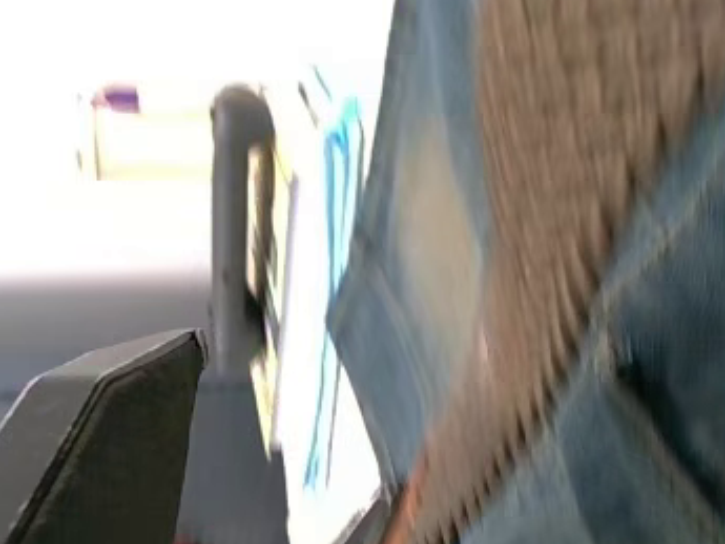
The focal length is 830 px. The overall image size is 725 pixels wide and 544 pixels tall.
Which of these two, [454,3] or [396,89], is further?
[396,89]

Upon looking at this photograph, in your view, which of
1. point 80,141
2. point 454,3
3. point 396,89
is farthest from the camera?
point 80,141

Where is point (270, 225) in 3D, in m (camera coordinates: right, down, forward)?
(-0.067, -0.033, 0.604)

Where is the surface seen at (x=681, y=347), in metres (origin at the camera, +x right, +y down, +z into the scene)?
(0.049, 0.011, 0.121)

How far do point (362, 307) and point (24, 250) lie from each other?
0.602 meters

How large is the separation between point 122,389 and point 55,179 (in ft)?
2.562

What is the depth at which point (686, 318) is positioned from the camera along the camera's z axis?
120 mm

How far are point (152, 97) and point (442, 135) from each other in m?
0.568

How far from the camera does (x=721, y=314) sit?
114 millimetres

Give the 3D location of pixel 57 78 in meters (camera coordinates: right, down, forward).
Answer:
(-0.271, -0.171, 0.766)

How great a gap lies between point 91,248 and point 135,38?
269mm

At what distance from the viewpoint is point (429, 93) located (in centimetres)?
28.6

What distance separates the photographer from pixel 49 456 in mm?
68

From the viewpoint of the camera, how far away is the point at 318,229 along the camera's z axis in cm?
53.5

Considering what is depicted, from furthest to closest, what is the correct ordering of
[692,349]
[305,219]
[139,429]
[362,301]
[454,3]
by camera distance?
[305,219] > [362,301] > [454,3] > [692,349] > [139,429]

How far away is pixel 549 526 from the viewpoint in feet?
0.693

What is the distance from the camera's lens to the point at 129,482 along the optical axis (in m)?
0.078

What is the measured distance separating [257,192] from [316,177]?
0.239ft

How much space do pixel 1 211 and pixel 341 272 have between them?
1.759 ft

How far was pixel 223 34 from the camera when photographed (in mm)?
742

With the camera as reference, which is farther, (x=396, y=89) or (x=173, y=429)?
(x=396, y=89)

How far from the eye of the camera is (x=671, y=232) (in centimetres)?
12.0
